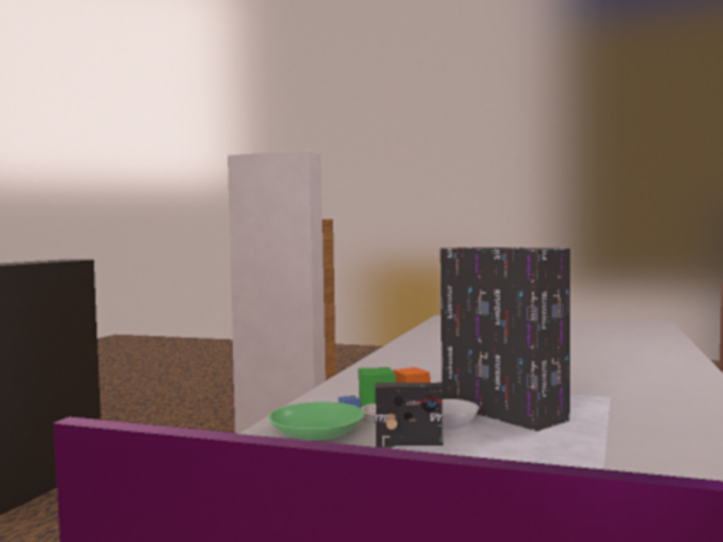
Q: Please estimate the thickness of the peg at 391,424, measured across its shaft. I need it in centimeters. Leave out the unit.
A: 1.3
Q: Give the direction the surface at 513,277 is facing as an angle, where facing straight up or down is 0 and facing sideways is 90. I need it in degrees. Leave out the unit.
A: 90
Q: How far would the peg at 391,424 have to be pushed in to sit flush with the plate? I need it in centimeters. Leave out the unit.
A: 2.2
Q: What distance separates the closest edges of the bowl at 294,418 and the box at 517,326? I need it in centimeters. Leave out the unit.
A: 16.8
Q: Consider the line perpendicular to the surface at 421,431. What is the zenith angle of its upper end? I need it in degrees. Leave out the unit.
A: 90
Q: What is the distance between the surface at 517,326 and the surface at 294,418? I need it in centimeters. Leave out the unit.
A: 35.7
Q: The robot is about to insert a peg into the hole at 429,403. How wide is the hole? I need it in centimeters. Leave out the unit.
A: 2.2
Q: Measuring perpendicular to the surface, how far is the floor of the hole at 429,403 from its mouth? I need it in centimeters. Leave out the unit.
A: 1.4
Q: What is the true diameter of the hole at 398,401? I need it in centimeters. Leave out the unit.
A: 1.4
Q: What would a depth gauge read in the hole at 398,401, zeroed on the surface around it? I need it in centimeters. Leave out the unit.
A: 1.0
